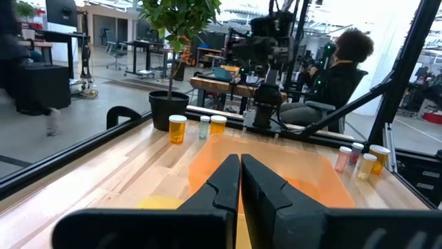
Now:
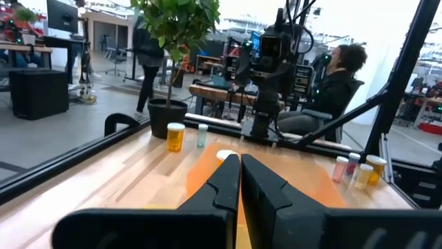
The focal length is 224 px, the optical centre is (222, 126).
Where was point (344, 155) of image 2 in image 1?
[347, 145]
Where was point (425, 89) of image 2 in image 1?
[430, 78]
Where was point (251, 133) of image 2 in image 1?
[253, 125]
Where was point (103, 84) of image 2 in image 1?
[105, 78]
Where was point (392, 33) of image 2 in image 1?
[397, 21]
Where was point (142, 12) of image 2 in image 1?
[141, 3]
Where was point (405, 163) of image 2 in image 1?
[408, 153]
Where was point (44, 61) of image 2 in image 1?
[45, 56]
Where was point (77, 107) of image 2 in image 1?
[79, 102]
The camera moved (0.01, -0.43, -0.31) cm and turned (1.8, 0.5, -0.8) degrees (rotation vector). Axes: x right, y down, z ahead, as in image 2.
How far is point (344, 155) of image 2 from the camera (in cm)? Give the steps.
In image 1: (347, 145)
Lens distortion: small
Corrected for the turn = (347, 145) rotated by (-1.8, -0.5, 0.8) degrees = (345, 154)
Disparity in x = 345 - 344 = 1 px, too small to triangulate
Depth ≈ 73.8 cm
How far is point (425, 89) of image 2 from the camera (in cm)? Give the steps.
In image 1: (430, 78)
Lens distortion: small
Corrected for the turn = (430, 78) rotated by (-1.8, -0.5, 0.8) degrees = (426, 89)
Disparity in x = 426 - 425 = 1 px, too small to triangulate
Depth ≈ 464.4 cm
